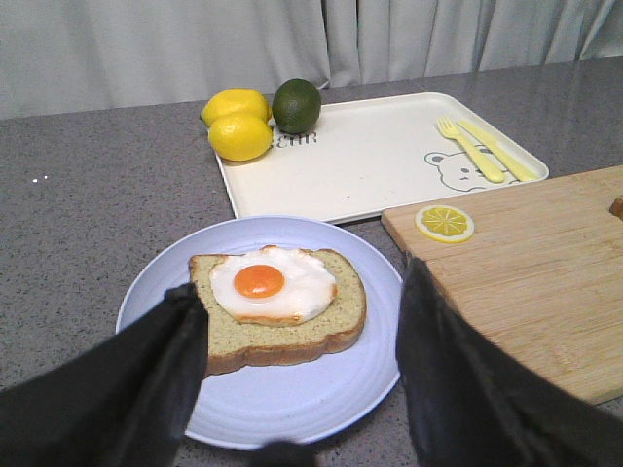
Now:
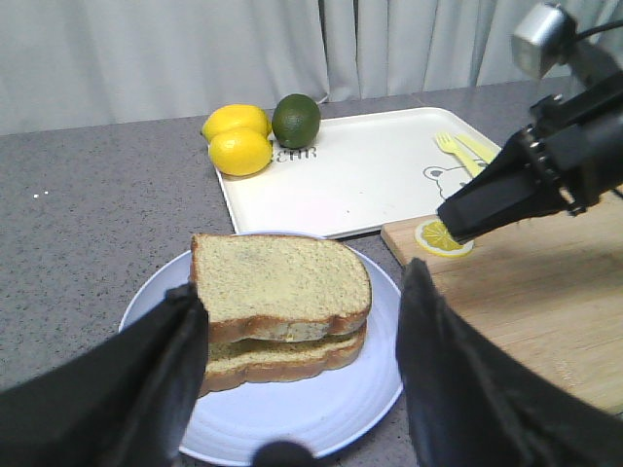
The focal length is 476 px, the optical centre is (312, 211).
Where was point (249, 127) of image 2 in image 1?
[249, 112]
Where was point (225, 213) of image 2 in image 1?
[225, 198]
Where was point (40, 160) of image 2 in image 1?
[39, 144]
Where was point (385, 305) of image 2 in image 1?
[385, 291]
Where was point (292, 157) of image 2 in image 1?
[292, 142]
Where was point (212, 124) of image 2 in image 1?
[212, 108]
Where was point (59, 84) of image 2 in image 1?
[58, 68]
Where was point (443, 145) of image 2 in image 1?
[444, 131]
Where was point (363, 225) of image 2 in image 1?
[364, 210]
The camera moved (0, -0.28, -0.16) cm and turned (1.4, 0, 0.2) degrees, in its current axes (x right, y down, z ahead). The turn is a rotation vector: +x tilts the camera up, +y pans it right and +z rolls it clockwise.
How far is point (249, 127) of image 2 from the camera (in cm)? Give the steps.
Match in image 1: (249, 112)
Lens distortion: small
With the camera's turn undone = (249, 112) rotated by (-1.4, 0, -0.2) degrees = (249, 124)
Parallax in y = 124 - 127 = -3 px, too small to triangulate
Depth: about 59.4 cm
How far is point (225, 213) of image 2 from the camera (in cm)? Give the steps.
Match in image 1: (225, 198)
Lens distortion: small
With the camera's turn undone = (225, 198) rotated by (-1.4, 0, -0.2) degrees = (225, 210)
Parallax in y = 210 - 213 = -3 px, too small to triangulate
Depth: about 53.8 cm
